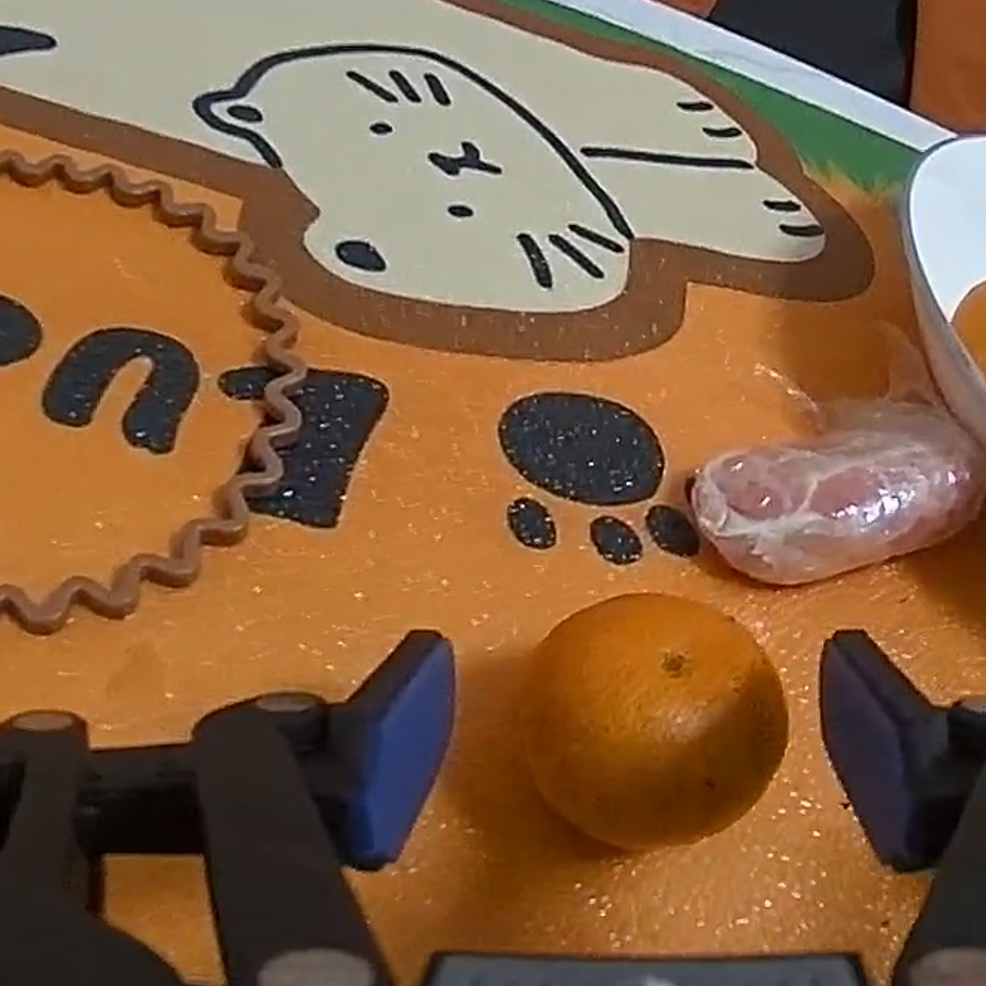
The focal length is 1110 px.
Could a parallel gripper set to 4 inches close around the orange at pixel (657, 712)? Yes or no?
Yes.
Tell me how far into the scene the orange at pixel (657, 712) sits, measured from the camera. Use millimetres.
158 millimetres.
